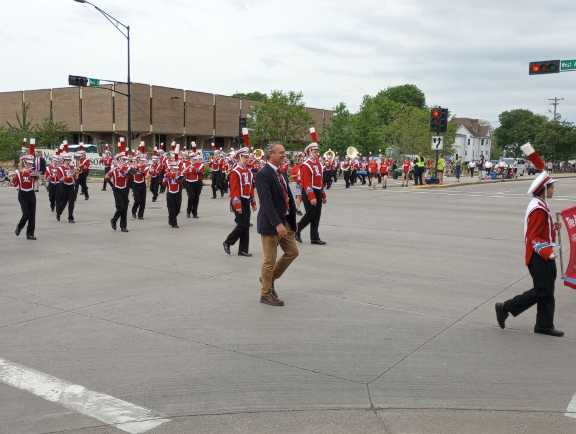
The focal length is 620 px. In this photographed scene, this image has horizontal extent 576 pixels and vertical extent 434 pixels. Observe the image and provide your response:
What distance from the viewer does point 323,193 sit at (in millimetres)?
13268

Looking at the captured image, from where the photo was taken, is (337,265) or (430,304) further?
(337,265)

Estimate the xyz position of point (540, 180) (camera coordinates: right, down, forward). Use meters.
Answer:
(2.63, -0.39, 6.69)

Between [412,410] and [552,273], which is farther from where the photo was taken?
[552,273]

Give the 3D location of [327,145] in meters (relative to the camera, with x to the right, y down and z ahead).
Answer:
(4.42, -7.95, 70.07)

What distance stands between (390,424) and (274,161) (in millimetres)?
4239

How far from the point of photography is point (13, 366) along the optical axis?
5378 mm

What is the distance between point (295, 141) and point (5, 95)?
3682 cm

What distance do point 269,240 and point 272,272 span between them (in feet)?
1.37

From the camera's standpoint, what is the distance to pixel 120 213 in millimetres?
14726

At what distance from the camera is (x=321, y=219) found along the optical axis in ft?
59.9

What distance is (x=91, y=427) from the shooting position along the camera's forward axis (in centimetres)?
422

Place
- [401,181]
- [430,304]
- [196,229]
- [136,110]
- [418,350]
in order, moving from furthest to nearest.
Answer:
[136,110], [401,181], [196,229], [430,304], [418,350]

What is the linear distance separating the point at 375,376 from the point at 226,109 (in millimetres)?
71797

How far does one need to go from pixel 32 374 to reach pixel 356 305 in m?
4.06

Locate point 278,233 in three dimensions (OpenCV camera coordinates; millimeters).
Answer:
(-122, 199, 7605)

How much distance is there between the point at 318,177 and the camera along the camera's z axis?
42.5ft

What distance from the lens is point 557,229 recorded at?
6.78m

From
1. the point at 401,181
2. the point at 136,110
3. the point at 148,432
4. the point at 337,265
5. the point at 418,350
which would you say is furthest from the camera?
the point at 136,110

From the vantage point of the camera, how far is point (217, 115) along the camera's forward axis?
243ft

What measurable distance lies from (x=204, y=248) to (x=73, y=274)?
3.36 metres

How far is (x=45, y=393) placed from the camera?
15.7 feet

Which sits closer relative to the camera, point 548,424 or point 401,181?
point 548,424
